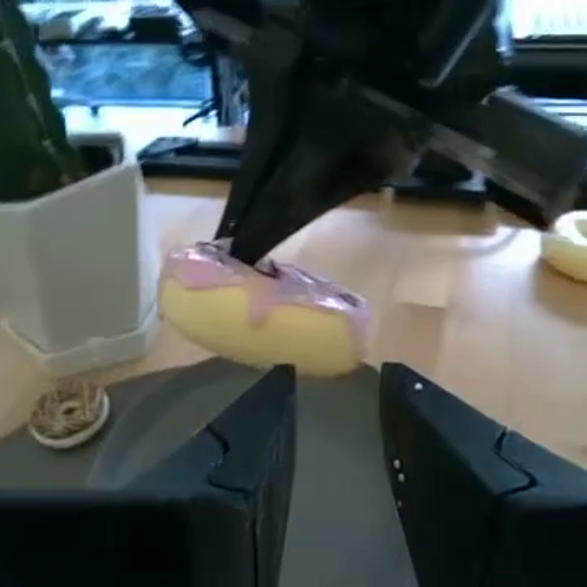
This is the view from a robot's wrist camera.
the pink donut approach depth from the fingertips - 6.1 centimetres.
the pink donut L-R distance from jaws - Left 2.0 centimetres.
